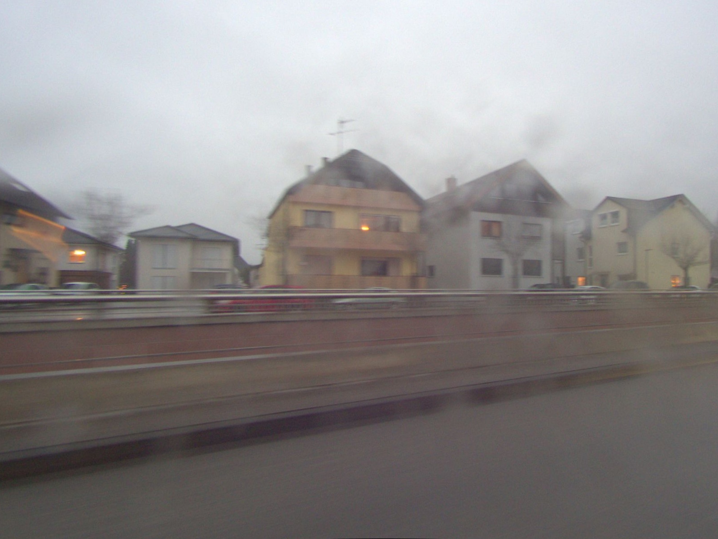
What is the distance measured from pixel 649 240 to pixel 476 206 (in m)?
18.5

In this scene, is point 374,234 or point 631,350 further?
point 374,234

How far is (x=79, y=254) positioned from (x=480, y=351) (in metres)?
55.1

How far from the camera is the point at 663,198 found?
3856cm

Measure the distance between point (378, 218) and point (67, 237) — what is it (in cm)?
3827

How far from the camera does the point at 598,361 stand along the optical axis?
6737 mm

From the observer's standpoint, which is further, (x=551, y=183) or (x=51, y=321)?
(x=551, y=183)

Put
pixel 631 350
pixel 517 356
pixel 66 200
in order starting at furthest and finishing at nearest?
pixel 66 200, pixel 631 350, pixel 517 356

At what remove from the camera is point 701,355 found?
7.57 m

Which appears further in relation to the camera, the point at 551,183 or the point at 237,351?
the point at 551,183

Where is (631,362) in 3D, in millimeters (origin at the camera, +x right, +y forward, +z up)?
(4338, 6749, -1416)

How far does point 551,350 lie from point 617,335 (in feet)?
5.94

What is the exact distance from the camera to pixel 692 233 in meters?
39.9

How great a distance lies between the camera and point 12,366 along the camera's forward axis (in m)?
10.7

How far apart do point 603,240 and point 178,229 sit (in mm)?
41161

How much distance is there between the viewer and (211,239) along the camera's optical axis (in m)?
47.8

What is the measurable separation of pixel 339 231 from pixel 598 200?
27888mm

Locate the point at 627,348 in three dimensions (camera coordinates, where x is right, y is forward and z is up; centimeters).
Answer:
(482, 761, -136)

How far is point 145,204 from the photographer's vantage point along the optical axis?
16.1 m

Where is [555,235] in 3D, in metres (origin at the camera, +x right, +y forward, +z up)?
(15.69, 34.30, 2.64)

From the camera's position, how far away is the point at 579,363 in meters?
6.55

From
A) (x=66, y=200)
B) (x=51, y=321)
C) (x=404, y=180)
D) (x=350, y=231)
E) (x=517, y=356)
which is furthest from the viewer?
(x=404, y=180)

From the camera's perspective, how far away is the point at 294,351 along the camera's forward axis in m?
13.8
